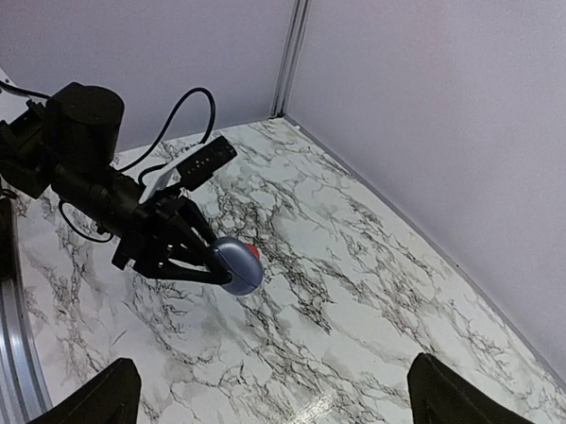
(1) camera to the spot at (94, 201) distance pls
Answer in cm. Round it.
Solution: Its depth is about 27cm.
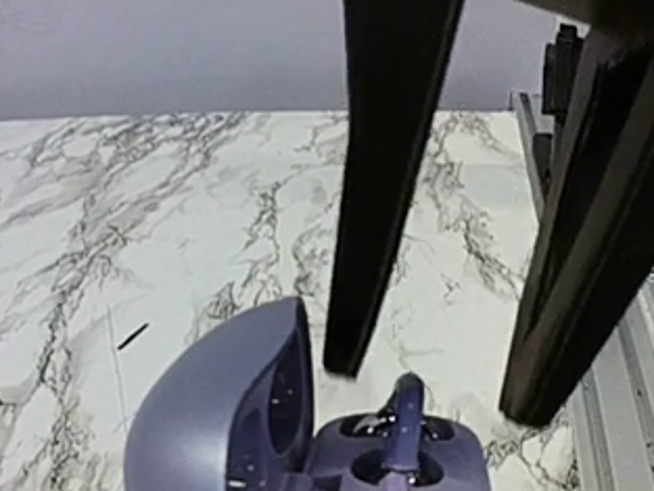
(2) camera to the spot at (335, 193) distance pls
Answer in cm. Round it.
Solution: Its depth is about 57cm.
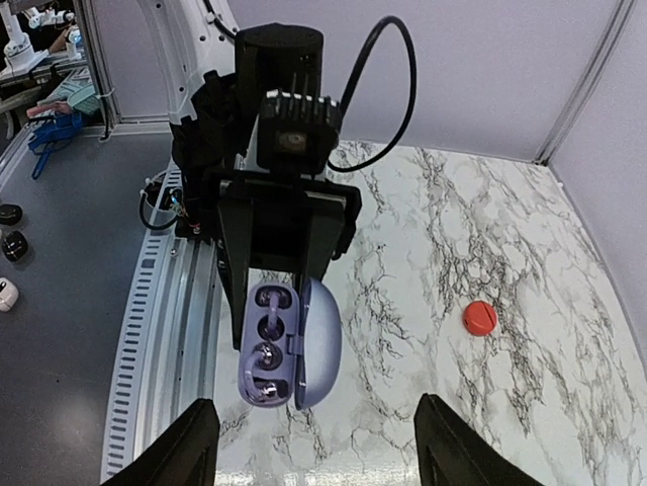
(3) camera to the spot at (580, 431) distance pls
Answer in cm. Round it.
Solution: Its depth is about 34cm.
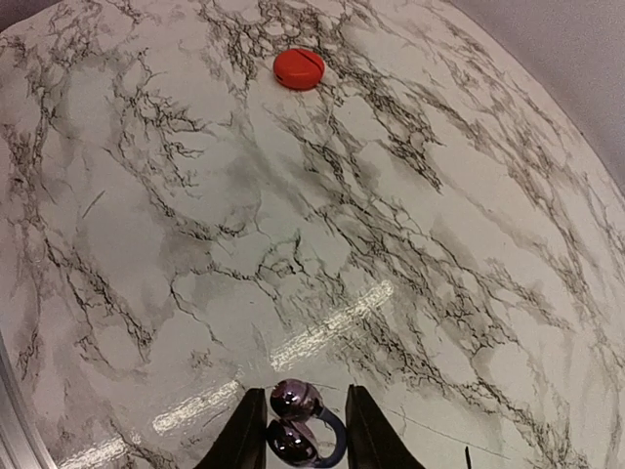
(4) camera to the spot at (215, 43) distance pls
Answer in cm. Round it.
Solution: Its depth is about 32cm.
